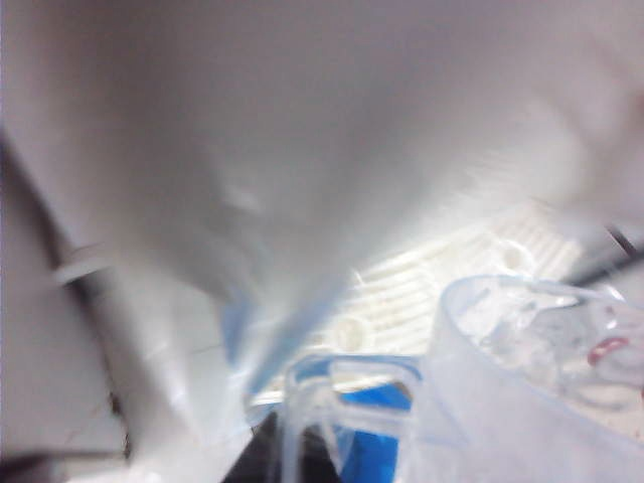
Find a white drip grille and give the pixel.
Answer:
(408,294)

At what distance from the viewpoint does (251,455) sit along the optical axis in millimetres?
81

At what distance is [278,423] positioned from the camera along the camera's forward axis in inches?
3.51
